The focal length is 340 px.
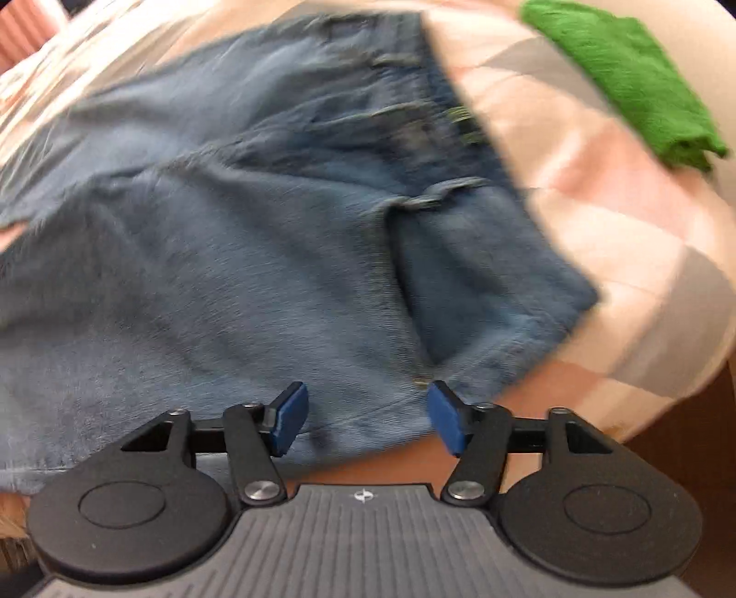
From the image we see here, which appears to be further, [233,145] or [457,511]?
[233,145]

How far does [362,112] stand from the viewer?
210 millimetres

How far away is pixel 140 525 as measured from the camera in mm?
41

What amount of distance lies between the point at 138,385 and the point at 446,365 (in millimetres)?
169

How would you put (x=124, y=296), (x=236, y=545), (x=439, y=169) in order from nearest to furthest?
(x=236, y=545)
(x=124, y=296)
(x=439, y=169)

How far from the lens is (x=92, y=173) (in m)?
0.214

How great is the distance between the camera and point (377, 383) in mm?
164

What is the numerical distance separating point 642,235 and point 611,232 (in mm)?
33

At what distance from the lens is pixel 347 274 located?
17.5 cm

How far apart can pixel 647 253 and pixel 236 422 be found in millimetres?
265

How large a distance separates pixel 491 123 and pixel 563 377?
0.188 meters

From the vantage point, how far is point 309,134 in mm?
204

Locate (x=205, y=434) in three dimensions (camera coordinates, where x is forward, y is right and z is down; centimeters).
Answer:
(8.2, -4.5, 3.2)

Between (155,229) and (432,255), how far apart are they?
16.6 centimetres

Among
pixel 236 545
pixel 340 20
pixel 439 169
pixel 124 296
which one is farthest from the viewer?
pixel 340 20

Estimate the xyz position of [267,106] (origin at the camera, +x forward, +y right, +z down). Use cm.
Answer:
(21.2, -7.8, -15.4)

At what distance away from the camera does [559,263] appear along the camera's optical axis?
182 millimetres

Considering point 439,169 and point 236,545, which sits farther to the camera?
point 439,169

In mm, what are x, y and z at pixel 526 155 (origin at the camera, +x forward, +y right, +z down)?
(213, 112, -117)

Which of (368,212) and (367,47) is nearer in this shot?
(368,212)

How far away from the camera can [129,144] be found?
0.725 feet

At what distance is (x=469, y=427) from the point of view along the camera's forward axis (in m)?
0.090

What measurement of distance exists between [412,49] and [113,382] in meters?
0.345
